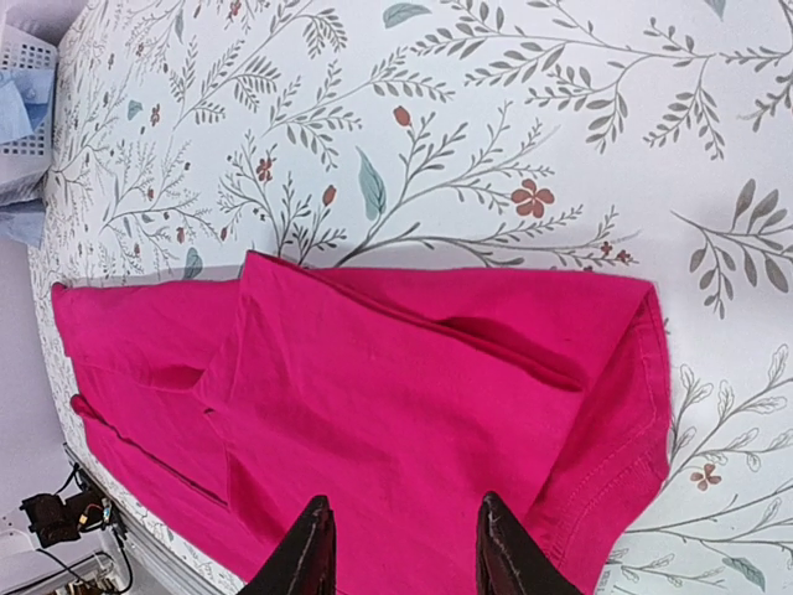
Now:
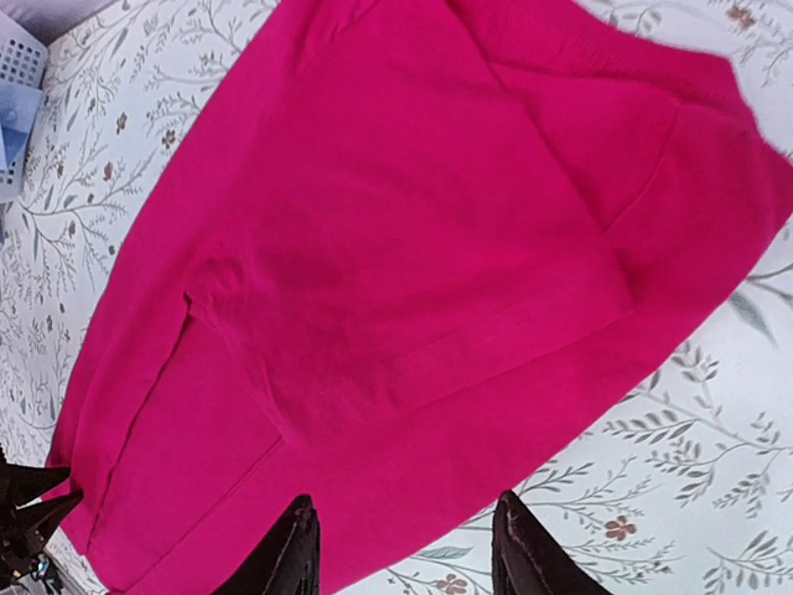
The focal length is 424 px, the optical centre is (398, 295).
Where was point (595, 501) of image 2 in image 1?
[487, 168]
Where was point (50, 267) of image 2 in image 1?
[76, 201]
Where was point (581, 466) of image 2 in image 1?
[456, 130]
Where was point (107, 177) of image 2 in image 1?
[105, 104]
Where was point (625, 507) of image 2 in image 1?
[526, 167]
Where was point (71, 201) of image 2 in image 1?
[85, 139]
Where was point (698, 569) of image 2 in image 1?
[675, 254]
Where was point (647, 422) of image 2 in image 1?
[509, 61]
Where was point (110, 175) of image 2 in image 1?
[107, 100]
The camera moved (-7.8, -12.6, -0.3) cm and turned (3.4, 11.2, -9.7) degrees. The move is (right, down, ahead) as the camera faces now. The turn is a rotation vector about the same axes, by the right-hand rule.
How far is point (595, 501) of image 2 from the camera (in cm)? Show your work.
Match in image 1: (487, 168)
Lens distortion: too large to triangulate
Depth by eye ≈ 16.0 cm
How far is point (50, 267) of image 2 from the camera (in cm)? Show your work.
Match in image 1: (76, 201)
Lens distortion: too large to triangulate
Depth by eye ≈ 31.3 cm
